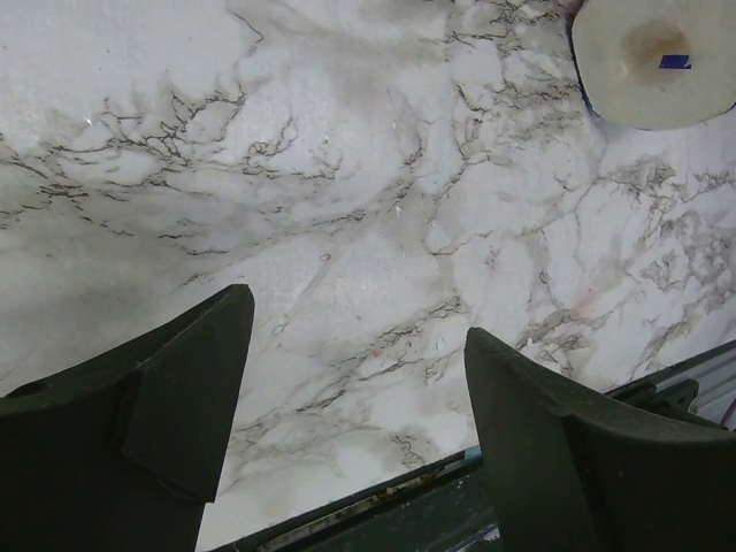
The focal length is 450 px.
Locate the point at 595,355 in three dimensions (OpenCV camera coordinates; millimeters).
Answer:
(203, 67, 406)

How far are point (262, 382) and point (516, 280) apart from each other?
0.636ft

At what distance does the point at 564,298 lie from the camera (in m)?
0.362

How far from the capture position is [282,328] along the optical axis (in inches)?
9.06

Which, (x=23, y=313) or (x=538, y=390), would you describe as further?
(x=23, y=313)

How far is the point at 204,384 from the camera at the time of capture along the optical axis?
0.110m

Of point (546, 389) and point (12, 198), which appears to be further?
point (12, 198)

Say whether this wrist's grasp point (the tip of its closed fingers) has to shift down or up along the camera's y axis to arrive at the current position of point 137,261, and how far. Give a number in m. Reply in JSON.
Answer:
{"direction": "up", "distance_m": 0.027}

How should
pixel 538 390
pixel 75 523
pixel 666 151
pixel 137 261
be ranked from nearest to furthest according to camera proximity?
pixel 75 523 < pixel 538 390 < pixel 137 261 < pixel 666 151

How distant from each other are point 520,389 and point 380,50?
7.75 inches

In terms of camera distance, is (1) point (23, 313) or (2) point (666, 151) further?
(2) point (666, 151)

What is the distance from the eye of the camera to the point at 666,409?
0.494m

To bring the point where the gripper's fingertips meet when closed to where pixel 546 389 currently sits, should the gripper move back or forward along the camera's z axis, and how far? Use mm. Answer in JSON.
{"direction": "back", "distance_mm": 58}

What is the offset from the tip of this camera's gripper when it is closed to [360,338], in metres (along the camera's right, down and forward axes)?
(0.000, 0.014, 0.109)

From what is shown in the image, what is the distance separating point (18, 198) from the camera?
0.532 feet

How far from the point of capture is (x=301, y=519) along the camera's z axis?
26.2 cm

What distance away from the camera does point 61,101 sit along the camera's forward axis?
0.164 m

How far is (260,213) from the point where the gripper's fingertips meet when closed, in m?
0.093

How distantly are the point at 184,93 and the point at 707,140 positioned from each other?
1.627ft

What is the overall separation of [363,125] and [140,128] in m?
0.106

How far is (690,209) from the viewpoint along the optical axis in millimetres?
456

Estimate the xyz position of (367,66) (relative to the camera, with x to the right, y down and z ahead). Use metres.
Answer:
(-0.002, -0.110, 0.228)

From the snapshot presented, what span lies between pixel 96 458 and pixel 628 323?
0.463 m

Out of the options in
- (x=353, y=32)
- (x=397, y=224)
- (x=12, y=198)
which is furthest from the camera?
(x=397, y=224)

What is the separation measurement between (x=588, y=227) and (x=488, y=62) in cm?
16.4

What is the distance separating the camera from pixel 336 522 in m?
0.281

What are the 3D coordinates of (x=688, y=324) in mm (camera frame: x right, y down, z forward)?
(360, 49, 506)
